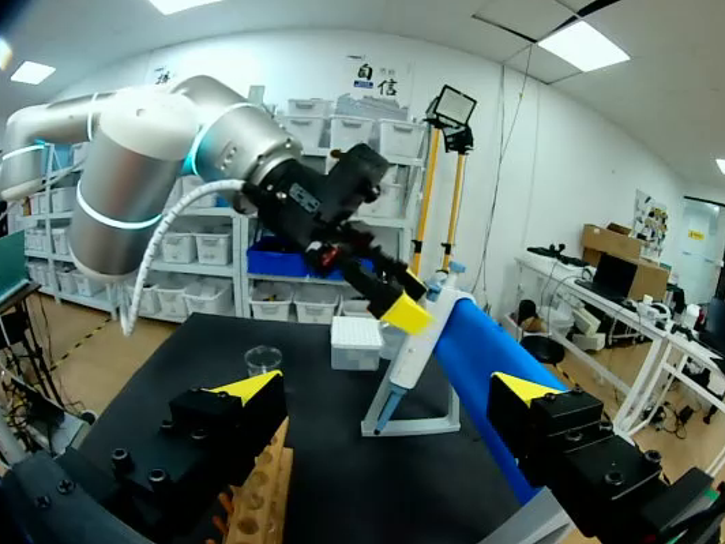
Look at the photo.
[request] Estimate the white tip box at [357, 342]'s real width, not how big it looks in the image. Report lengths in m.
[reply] ~0.106 m
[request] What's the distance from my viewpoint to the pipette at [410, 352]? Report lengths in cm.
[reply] ~28.9 cm
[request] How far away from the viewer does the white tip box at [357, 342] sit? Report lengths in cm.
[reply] ~57.3 cm
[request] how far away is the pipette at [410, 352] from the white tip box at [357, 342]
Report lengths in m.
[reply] ~0.303 m
